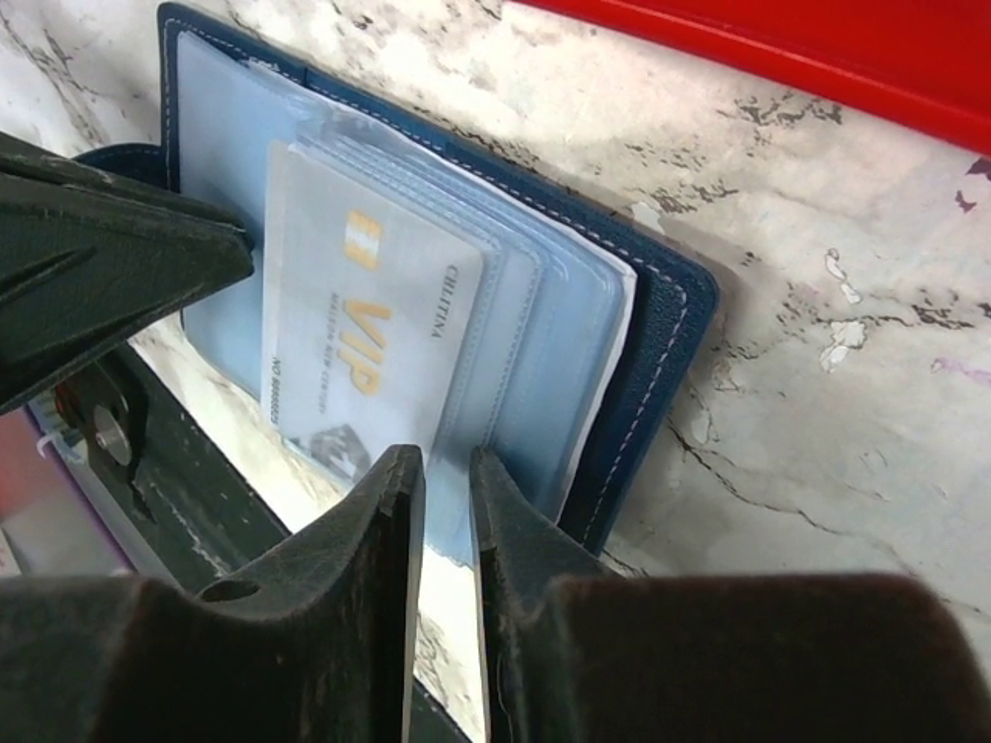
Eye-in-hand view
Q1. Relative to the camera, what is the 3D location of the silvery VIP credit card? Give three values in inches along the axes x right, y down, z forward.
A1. (-0.8, -0.8, 5.6)

